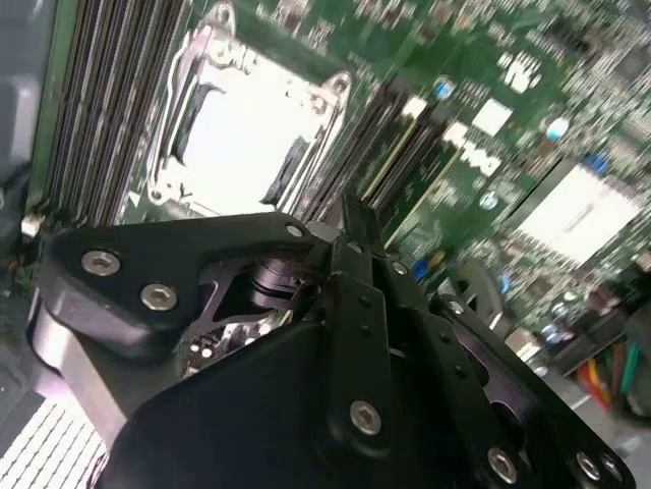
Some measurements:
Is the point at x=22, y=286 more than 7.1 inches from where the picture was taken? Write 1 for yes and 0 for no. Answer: 1
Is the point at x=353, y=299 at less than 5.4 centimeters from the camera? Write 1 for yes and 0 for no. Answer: 0
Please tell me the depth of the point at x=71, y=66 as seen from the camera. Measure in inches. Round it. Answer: 7 inches
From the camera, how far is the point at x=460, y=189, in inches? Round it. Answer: 8 inches
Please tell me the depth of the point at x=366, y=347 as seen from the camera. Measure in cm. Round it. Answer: 8 centimeters
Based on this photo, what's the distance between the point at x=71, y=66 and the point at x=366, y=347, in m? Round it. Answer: 0.18 meters
